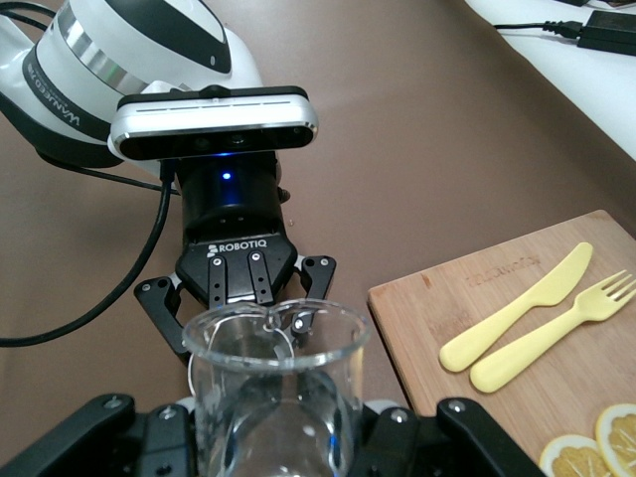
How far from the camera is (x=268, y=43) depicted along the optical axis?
0.636 meters

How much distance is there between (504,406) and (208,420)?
243 mm

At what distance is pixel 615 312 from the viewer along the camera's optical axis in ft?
0.994

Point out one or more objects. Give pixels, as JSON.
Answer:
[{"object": "glass", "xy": [273, 398]}]

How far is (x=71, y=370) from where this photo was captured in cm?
34.9

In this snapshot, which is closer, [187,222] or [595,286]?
[187,222]

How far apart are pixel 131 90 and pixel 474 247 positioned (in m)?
0.315

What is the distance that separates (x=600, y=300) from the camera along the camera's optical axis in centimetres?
30.5

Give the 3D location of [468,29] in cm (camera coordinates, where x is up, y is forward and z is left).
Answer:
(32.7, 59.1, -23.0)

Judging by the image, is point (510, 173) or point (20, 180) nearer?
point (510, 173)

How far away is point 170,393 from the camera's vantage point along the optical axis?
0.327m

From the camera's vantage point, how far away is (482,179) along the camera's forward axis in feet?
1.374

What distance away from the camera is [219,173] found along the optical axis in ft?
0.789

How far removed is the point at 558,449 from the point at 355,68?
51.5cm

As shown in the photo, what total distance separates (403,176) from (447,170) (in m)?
0.049

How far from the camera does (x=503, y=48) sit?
0.552m

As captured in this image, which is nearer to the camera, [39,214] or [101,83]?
[101,83]

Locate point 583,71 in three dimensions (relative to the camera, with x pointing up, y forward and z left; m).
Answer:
(0.227, 0.511, -0.353)
